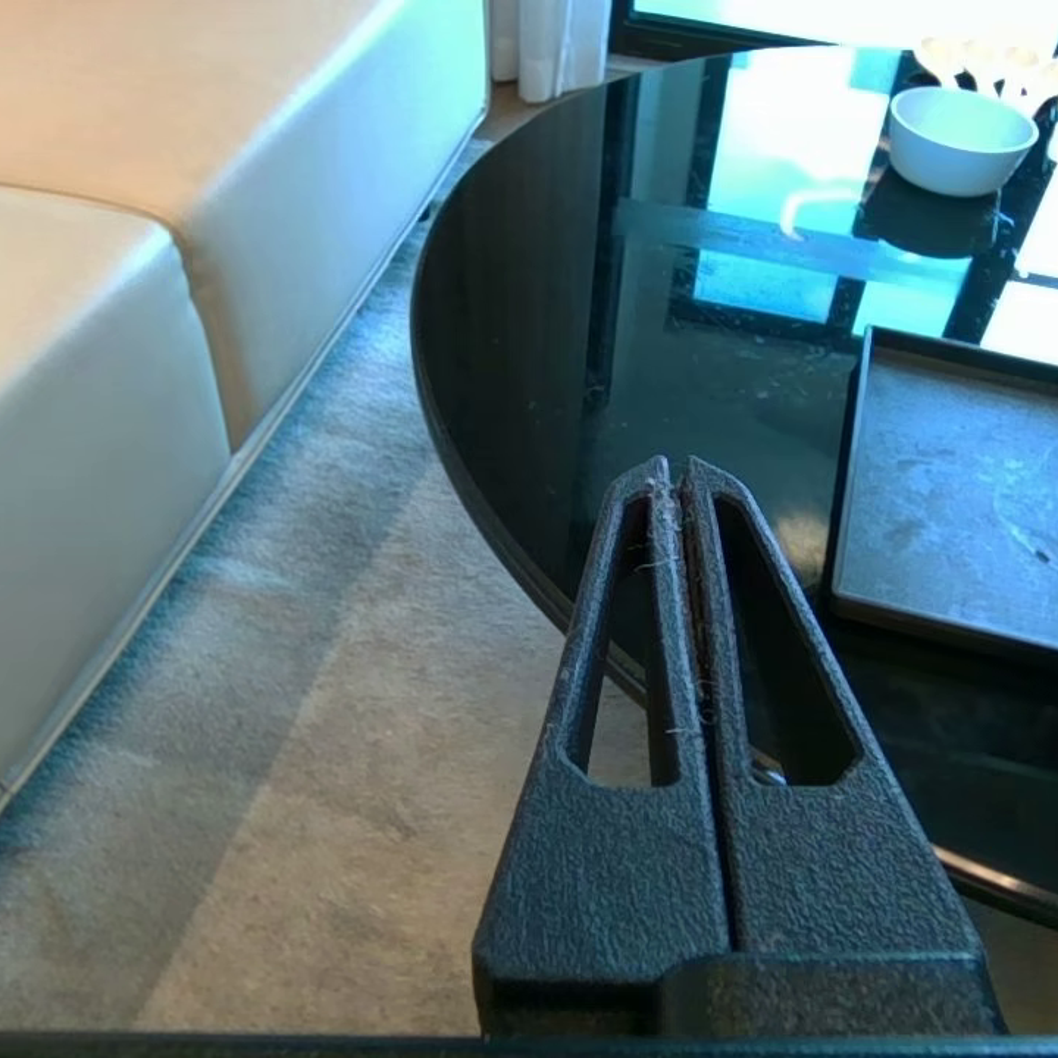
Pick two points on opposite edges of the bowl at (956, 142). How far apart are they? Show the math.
Actual span ≈ 11.2 cm
Opposite edges: (888, 129), (1025, 156)
Span in the image = √((1025 - 888)² + (156 - 129)²) = 140 px
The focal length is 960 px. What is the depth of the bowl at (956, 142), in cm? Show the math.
Distance from the camera = focal length · actual span / span in the image = 960 · 11.2 / 140 = 76.8 cm
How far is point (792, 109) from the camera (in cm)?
90.0
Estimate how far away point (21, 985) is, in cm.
74.8
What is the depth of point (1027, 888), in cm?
39.5
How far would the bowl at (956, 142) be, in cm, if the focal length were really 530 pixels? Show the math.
Distance from the camera = focal length · actual span / span in the image = 530 · 11.2 / 140 = 42.4 cm
